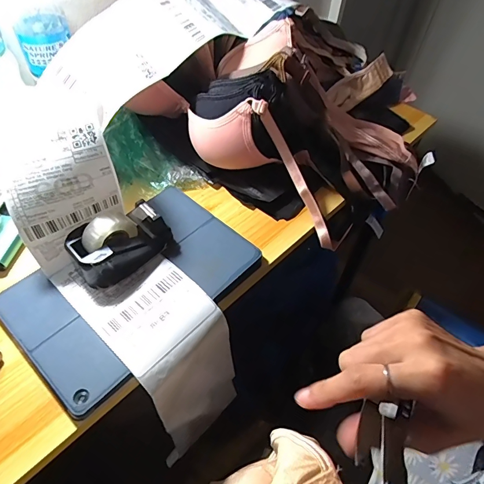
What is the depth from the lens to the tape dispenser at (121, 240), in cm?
39.1
